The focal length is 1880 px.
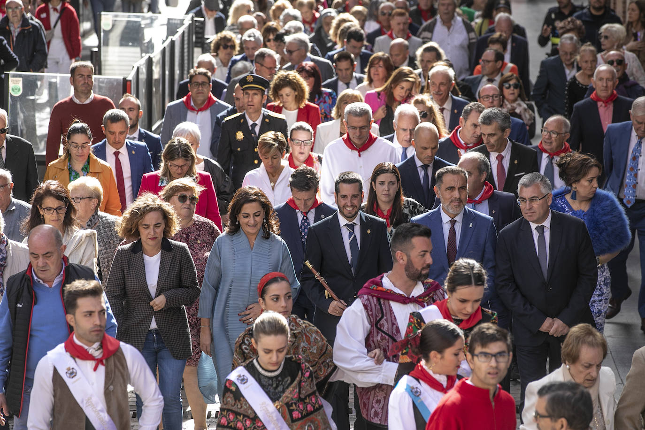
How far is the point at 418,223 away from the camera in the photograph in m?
14.3

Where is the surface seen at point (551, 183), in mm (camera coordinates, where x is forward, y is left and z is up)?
(19281, -2346, 319)

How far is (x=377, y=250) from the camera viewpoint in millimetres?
14492

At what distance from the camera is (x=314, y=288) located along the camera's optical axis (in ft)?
46.9

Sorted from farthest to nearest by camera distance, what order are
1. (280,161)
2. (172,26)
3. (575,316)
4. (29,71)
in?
(172,26)
(29,71)
(280,161)
(575,316)

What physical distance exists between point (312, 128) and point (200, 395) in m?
7.06

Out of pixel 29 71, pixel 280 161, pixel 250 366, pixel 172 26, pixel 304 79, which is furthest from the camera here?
pixel 172 26

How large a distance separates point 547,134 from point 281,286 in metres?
7.10

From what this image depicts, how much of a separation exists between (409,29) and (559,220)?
20917 mm

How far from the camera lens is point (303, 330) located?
12.2 metres

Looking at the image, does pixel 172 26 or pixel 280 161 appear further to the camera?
pixel 172 26

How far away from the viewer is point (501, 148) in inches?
712

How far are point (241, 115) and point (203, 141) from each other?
101 inches

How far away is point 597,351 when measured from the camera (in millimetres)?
11359

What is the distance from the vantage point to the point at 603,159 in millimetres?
20922

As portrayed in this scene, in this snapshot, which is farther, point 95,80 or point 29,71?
point 29,71

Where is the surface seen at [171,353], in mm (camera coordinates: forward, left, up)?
(13633, 1092, -1000)

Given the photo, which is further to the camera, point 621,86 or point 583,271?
point 621,86

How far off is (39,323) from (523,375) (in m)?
4.12

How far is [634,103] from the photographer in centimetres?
1972

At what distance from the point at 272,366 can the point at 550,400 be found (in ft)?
7.28

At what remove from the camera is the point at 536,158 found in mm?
18141

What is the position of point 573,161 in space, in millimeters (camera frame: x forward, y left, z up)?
(15617, -2083, 445)
